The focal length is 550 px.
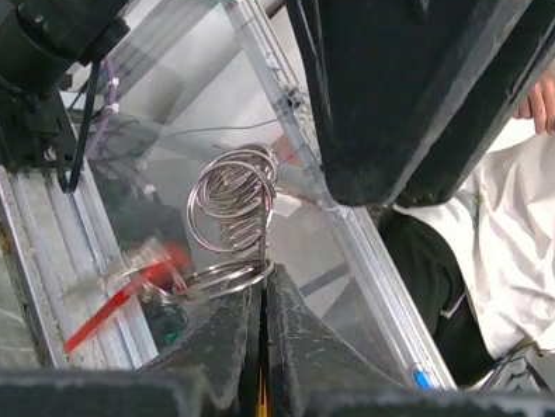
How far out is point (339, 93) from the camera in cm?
10.1

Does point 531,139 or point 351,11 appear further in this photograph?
point 531,139

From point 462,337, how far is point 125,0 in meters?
0.869

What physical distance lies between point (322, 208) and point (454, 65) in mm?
741

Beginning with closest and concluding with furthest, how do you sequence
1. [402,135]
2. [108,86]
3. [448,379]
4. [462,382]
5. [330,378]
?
[330,378]
[402,135]
[108,86]
[448,379]
[462,382]

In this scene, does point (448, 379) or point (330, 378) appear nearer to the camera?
point (330, 378)

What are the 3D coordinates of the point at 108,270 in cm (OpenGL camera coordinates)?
(-13.9, -5.1, -45.5)

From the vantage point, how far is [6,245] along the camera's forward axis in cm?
40.5

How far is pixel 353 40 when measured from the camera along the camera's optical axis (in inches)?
3.85

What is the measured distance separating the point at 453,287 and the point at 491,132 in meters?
0.907

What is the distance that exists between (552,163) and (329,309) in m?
0.519

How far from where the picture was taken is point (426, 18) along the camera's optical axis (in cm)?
8.9

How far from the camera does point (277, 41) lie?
936mm

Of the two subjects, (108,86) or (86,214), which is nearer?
(86,214)

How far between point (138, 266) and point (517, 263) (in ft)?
2.543

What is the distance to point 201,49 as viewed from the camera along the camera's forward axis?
1.034 metres

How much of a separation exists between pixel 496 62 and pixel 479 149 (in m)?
0.018

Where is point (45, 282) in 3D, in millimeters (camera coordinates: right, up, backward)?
(-174, -56, -410)

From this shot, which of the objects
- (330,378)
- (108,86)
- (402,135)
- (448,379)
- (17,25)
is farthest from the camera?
(448,379)

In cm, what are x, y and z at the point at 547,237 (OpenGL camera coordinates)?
(48.3, -5.2, -99.5)

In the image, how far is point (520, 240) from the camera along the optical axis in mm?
1009

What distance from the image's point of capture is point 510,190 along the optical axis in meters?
1.039

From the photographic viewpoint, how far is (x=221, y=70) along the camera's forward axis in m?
1.039
